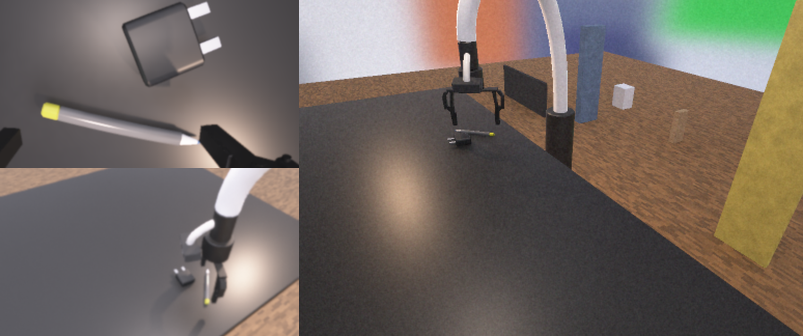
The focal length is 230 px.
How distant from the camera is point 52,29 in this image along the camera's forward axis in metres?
0.127

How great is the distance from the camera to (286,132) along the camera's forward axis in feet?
0.586

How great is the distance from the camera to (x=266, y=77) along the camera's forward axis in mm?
160

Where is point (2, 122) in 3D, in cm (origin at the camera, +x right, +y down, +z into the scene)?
(-10.3, 2.8, 13.6)

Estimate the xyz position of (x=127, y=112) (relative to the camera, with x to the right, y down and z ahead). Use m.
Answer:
(-0.014, 0.019, 0.149)

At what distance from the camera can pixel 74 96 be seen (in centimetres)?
14.0

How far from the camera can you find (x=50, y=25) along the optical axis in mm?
127

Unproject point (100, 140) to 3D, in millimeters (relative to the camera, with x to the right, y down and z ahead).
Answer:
(-33, 40, 151)

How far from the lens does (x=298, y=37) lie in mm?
158

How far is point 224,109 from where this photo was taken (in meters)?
0.160

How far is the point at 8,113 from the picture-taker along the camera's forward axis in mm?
135

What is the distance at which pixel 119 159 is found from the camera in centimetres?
15.7
